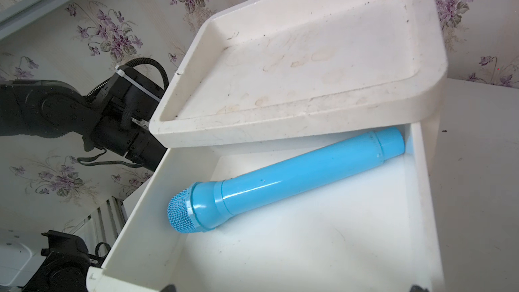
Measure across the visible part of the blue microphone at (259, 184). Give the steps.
Physical size ≈ 22.2 cm
Opposite edges: (169, 219), (399, 131)
Apparent size = √((399 − 169)² + (219 − 131)²) = 246 px
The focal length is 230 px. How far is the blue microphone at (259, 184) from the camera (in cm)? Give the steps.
Depth = focal length × physical size ÷ apparent size = 230 × 22.2 ÷ 246 = 20.8 cm
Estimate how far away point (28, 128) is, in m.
0.283
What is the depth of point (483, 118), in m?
0.399
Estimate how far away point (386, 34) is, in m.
0.196
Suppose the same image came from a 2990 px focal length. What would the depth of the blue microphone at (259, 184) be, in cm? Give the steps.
Depth = focal length × physical size ÷ apparent size = 2990 × 22.2 ÷ 246 = 269.8 cm
